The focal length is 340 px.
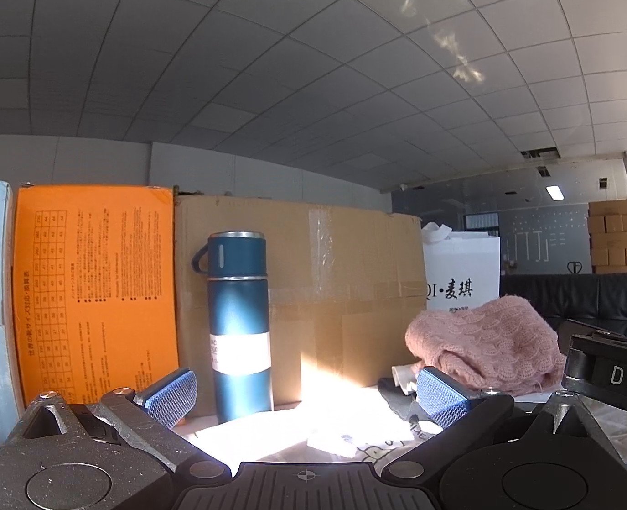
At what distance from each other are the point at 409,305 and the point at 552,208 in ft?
19.707

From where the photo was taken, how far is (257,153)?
174.20 inches

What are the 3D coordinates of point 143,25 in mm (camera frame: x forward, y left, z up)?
(1724, 1128, 1601)

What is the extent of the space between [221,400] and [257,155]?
445.9cm

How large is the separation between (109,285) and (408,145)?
14.308 ft

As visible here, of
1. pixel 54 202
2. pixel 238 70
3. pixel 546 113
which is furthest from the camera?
pixel 546 113

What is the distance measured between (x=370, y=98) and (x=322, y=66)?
2.319 feet

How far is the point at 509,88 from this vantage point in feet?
8.365

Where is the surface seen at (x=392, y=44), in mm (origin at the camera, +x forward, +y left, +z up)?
(2192, -597, 1611)

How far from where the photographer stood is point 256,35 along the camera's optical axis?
2.068 metres

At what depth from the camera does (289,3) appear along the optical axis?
1756mm

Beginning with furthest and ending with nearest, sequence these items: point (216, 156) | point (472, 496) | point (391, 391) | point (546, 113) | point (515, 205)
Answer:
point (515, 205), point (216, 156), point (546, 113), point (391, 391), point (472, 496)

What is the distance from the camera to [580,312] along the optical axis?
119.9cm

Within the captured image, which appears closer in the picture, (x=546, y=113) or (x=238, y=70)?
(x=238, y=70)

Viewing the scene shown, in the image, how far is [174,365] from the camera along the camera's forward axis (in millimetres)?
352

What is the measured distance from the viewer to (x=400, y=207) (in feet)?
20.468

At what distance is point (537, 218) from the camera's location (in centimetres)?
511.2

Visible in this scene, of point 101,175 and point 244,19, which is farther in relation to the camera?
point 101,175

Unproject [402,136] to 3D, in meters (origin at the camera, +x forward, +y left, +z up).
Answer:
(3.917, -1.082, 1.466)

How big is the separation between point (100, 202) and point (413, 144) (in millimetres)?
4326

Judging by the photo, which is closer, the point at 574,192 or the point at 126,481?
the point at 126,481

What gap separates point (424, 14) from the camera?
180.3 cm

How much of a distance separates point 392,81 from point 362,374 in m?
2.913
